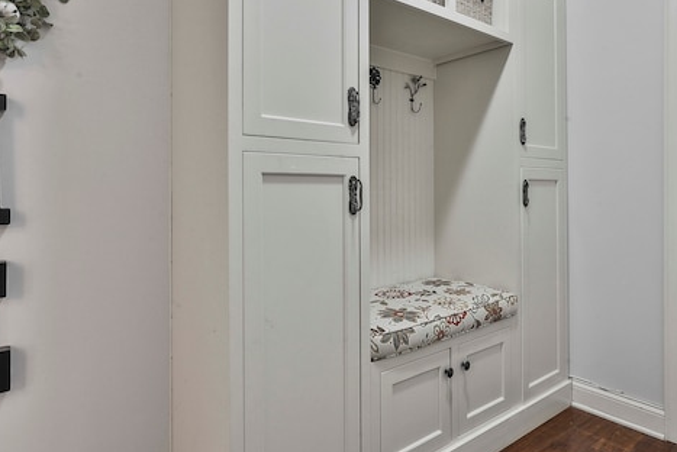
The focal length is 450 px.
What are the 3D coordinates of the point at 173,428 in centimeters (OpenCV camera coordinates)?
(-55, 67, 160)

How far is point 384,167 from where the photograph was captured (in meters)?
2.01

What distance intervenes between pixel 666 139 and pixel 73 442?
2.39 meters

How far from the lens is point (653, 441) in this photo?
73.7 inches

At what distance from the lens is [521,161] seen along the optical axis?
6.19ft

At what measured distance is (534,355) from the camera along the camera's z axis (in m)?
2.00

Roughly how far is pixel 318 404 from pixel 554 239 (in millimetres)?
1376

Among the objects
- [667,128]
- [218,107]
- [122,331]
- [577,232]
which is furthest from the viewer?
[577,232]

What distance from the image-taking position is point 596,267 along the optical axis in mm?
2077

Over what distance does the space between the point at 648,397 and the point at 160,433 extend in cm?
196

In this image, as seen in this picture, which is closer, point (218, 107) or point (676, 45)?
point (218, 107)

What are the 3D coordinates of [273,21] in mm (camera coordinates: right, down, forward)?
(-170, -541, 1173)

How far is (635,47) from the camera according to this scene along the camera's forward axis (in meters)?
1.88

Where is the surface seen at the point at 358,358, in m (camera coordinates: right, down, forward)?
(0.06, 0.40, 1.41)

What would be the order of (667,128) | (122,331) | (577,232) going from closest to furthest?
(122,331), (667,128), (577,232)

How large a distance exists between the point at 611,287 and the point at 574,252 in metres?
0.22

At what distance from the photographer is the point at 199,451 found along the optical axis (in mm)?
1383

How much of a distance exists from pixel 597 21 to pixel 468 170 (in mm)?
912

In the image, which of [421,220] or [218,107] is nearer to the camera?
[218,107]

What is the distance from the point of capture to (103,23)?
1416 millimetres

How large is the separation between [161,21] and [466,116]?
130cm

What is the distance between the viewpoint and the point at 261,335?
1204 mm
